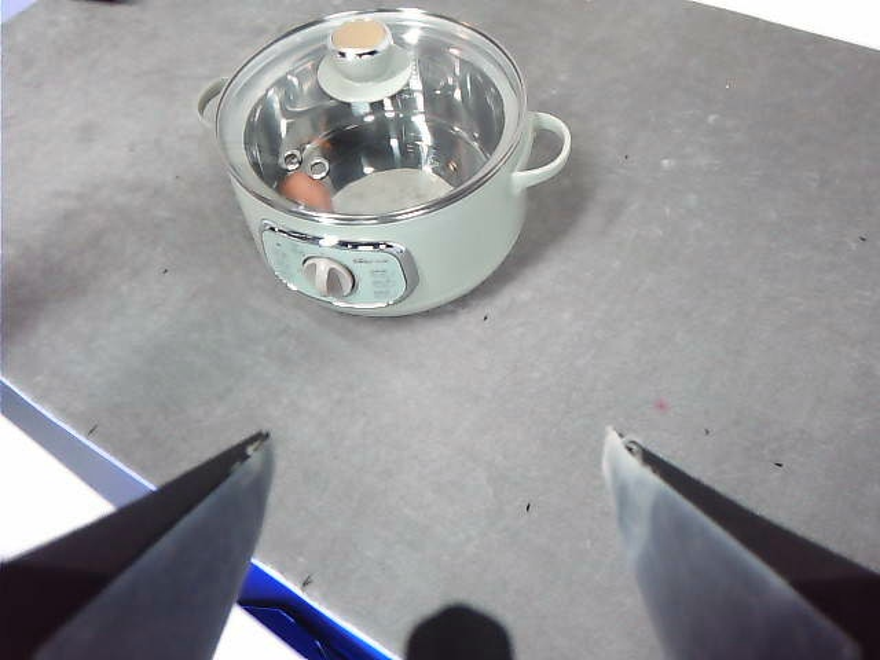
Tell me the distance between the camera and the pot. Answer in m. About 0.449 m
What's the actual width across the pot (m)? About 0.247 m
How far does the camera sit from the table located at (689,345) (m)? About 0.505 m
